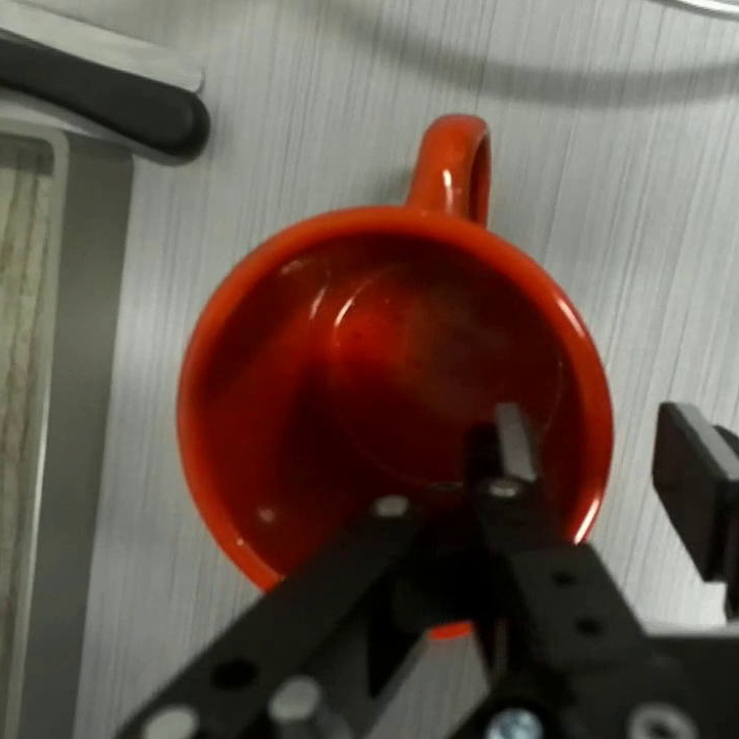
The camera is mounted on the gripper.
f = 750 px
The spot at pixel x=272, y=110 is 0.0 cm above the table.
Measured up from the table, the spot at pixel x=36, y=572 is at 2.6 cm.
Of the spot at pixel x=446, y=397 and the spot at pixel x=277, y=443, the spot at pixel x=277, y=443 is higher.
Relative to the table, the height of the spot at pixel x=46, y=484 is 2.5 cm.
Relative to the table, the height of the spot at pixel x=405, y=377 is 2.2 cm.
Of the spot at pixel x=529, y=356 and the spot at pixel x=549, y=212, the spot at pixel x=549, y=212 is lower.
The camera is 22.7 cm above the table.
